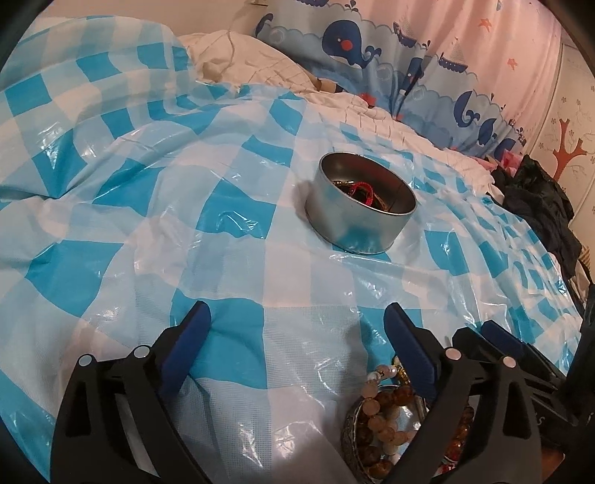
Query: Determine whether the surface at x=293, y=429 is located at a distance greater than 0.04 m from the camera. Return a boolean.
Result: True
